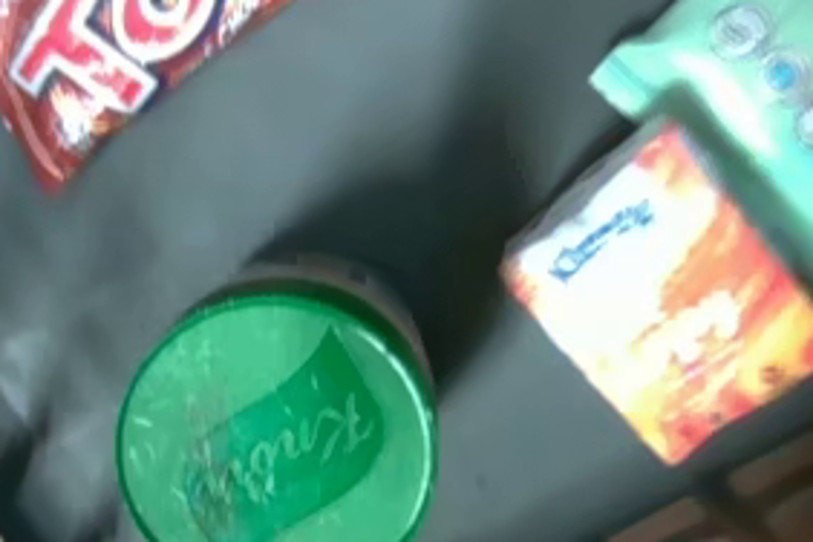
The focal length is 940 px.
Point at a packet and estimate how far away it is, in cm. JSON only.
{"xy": [644, 272], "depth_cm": 22.7}
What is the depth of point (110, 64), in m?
0.24
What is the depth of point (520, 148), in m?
0.25
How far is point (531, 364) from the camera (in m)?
0.27
